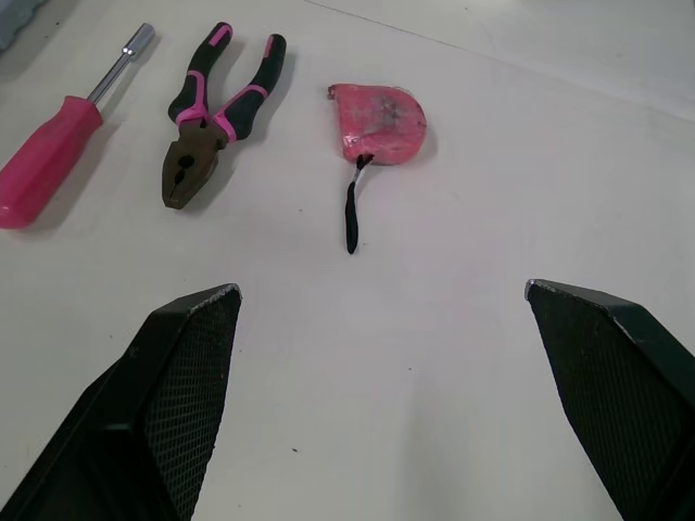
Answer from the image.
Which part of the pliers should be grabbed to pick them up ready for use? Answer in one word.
handles
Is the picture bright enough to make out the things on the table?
Yes, the lighting is bright enough to see them clearly.
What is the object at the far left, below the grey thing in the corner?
a pink-handled nut driver
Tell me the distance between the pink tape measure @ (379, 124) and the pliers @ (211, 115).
10.4 centimeters
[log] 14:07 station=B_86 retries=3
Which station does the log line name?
B_86
